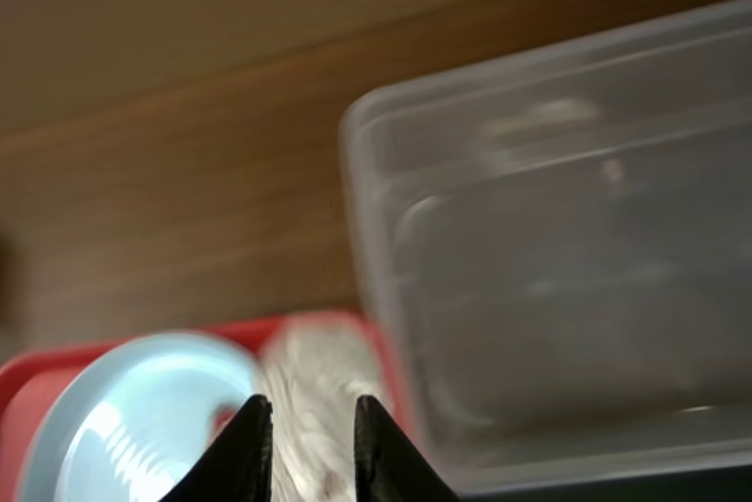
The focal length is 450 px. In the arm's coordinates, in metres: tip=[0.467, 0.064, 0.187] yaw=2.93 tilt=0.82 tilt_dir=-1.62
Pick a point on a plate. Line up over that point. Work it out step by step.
Plate: pixel (126, 431)
Going straight down, the gripper lands at: (366, 424)
Error right in the picture ≈ -0.155 m
Error up in the picture ≈ -0.006 m
Picture right, in the arm's axes = (cos(yaw), sin(yaw)) = (cos(2.93), sin(2.93)) = (-0.978, 0.210)
Picture up, in the arm's axes = (-sin(yaw), cos(yaw)) = (-0.210, -0.978)
Move = error right × picture right + error up × picture up = -0.155 × (-0.978, 0.210) + (-0.006) × (-0.210, -0.978) = (0.153, -0.027) m
New position = tip + move = (0.467, 0.064) + (0.153, -0.027) = (0.620, 0.037) m
Distance to move = √(0.153² + (-0.027)²) = 0.155 m
Lined up to begin with (within 0.02 m)? 0.155 ≥ 0.02, so no
